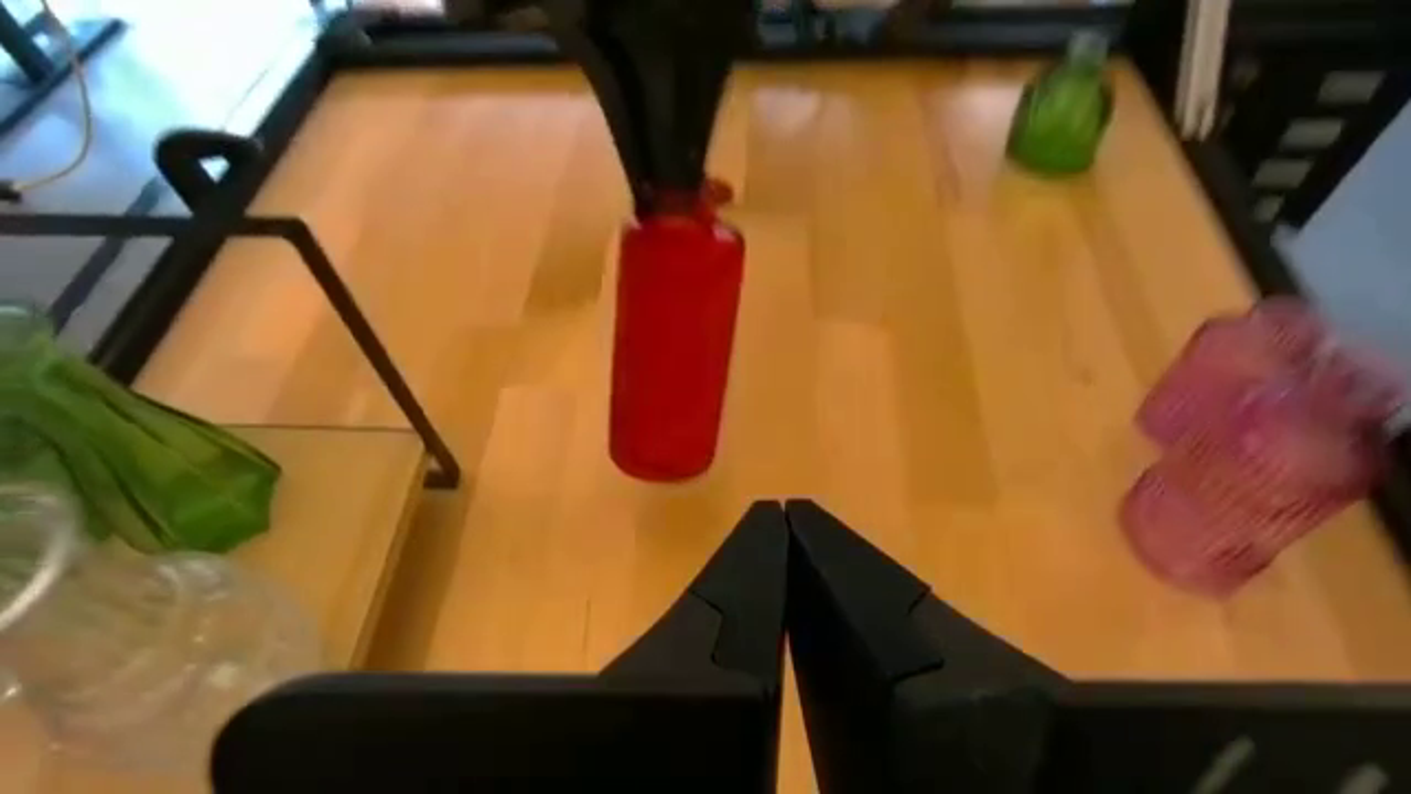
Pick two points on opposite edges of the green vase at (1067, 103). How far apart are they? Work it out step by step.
Actual size ~ 6.0 cm
Edge pixels: (1026, 89), (1109, 117)
Apparent size = sqrt((1109 - 1026)**2 + (117 - 89)**2) = 88 px
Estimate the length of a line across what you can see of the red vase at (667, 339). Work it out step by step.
Actual size ~ 4.8 cm
Edge pixels: (616, 336), (730, 344)
Apparent size = sqrt((730 - 616)**2 + (344 - 336)**2) = 114 px
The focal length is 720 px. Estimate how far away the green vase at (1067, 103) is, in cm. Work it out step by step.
Distance = focal length * actual size / apparent size = 720 * 6.0 / 88 = 49.1 cm
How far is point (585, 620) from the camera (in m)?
0.347
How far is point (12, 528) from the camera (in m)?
0.194
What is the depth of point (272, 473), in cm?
34.0
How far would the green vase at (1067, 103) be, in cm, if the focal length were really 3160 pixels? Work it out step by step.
Distance = focal length * actual size / apparent size = 3160 * 6.0 / 88 = 215.5 cm
